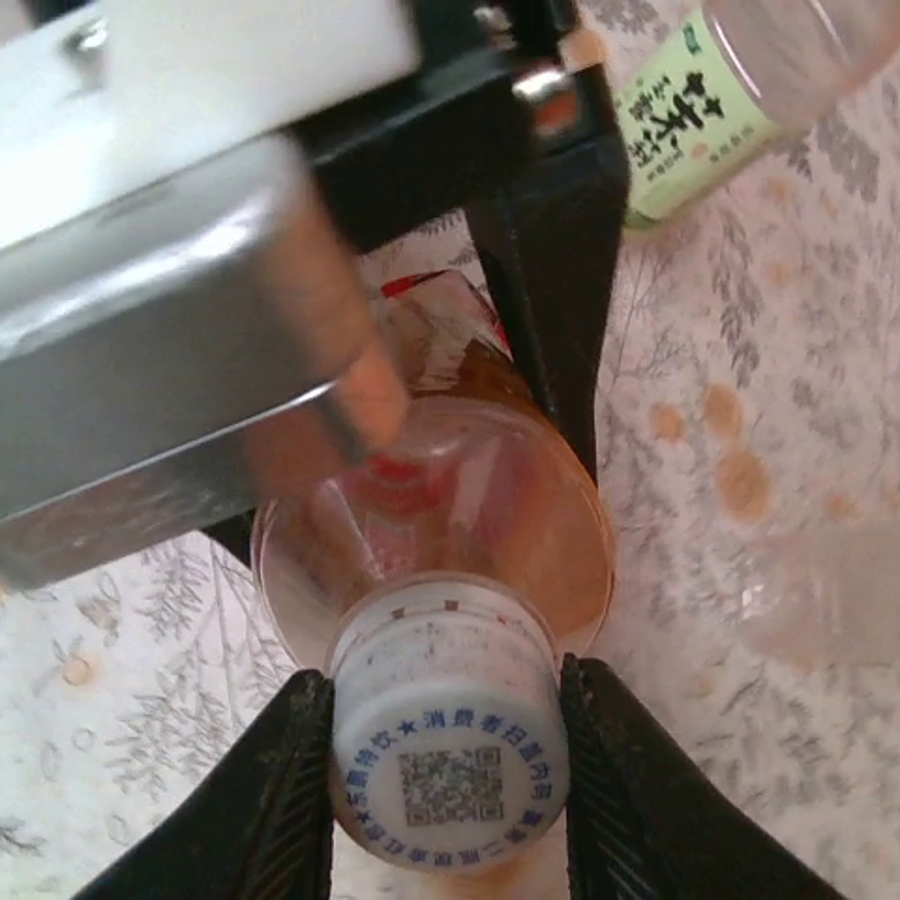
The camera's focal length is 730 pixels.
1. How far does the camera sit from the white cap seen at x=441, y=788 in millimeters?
80
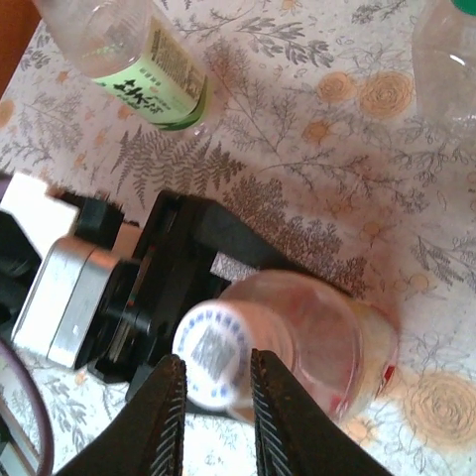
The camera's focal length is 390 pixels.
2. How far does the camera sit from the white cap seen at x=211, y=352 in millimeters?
108
